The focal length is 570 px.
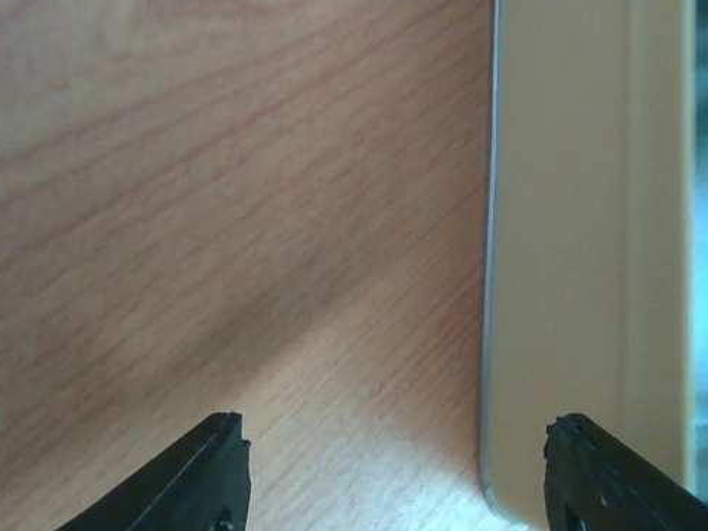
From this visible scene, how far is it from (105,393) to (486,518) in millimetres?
95

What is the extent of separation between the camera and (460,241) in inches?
5.57

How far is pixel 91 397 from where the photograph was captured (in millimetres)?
111

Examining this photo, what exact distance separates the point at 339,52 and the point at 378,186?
1.28 inches

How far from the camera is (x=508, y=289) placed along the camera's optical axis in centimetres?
13.3

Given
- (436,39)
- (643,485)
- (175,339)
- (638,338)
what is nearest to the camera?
(643,485)

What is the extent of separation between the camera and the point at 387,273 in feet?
0.439

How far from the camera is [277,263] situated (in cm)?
12.4

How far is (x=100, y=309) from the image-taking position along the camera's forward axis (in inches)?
4.39

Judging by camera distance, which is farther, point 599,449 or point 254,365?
point 254,365

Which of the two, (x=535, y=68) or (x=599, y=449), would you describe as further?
(x=535, y=68)

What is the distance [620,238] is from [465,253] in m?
0.047

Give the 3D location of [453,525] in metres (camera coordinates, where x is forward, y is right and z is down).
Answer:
(0.139, 0.025, 0.064)

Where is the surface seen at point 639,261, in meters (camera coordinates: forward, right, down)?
(0.095, 0.050, -0.001)

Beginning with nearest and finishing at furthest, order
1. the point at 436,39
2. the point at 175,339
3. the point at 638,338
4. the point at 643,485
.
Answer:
the point at 643,485 < the point at 638,338 < the point at 175,339 < the point at 436,39

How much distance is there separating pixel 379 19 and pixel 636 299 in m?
0.088

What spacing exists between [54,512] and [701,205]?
182 millimetres

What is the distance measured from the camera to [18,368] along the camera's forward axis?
106 mm

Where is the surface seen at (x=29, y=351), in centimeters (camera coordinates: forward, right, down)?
(10.7, -5.9, 1.6)

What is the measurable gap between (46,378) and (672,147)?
11.9 cm

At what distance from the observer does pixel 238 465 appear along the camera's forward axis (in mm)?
101

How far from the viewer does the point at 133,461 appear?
11.3 cm

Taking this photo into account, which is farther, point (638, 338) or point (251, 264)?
point (251, 264)
